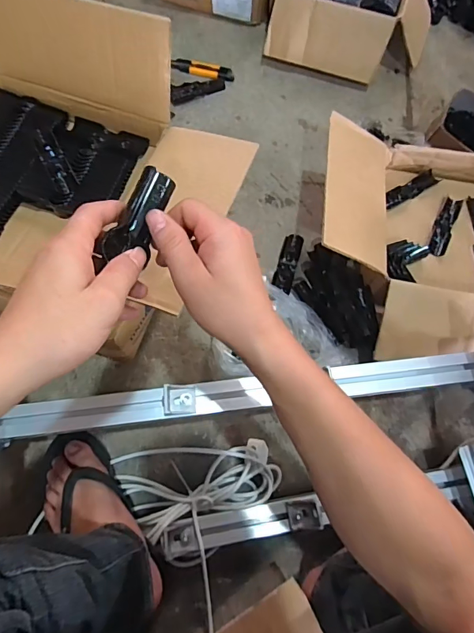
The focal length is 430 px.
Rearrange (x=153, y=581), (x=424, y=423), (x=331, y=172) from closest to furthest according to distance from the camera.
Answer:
(x=153, y=581) → (x=331, y=172) → (x=424, y=423)

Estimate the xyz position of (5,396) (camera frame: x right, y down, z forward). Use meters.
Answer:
(-0.123, 0.041, 0.229)

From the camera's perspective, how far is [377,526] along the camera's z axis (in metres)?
0.33

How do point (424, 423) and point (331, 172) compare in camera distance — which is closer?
point (331, 172)

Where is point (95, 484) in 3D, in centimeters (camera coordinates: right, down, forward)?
(-19.1, 22.2, 59.7)

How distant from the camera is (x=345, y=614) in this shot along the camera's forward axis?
552mm

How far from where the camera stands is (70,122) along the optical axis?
642mm

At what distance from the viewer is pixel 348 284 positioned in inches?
30.07

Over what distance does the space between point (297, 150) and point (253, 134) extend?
0.353 ft

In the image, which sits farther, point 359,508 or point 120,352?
point 120,352

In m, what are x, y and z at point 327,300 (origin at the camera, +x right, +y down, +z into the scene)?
(0.158, -0.032, 0.759)

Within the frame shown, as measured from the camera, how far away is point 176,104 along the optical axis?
930 mm

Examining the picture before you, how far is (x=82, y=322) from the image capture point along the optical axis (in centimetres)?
25.4

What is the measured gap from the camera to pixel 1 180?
1.868 feet

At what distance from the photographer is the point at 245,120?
3.046 ft

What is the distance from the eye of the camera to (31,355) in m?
0.24

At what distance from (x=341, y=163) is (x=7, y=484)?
0.72 metres

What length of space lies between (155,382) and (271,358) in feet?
1.51

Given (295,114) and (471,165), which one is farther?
(295,114)

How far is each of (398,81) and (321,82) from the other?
0.19 metres

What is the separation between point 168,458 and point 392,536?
0.45m

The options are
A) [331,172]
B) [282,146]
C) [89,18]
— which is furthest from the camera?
[282,146]

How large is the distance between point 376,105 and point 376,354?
0.64 metres
